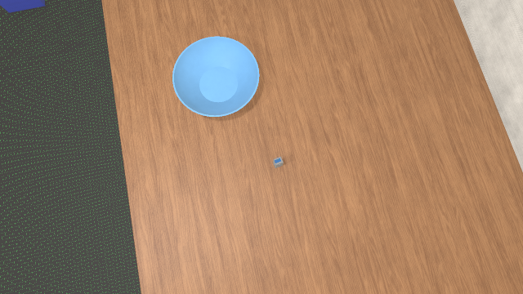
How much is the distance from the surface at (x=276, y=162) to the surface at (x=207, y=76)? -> about 34.7 cm
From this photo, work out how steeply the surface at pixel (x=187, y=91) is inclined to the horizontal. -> about 43°
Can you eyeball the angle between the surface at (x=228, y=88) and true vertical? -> about 90°
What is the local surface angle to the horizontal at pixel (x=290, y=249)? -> about 0°
